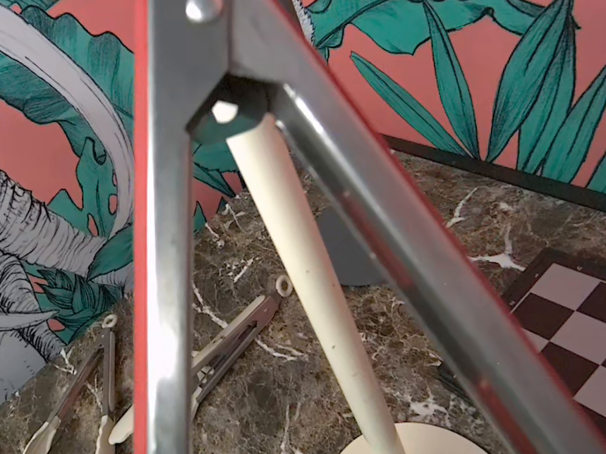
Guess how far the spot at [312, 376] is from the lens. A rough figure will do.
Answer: 496 mm.
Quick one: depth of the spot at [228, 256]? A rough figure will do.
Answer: 652 mm.
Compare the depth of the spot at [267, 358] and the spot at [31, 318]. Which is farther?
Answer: The spot at [31, 318].
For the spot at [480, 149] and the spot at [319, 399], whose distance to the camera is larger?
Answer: The spot at [480, 149].
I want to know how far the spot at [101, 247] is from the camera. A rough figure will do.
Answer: 667 mm.
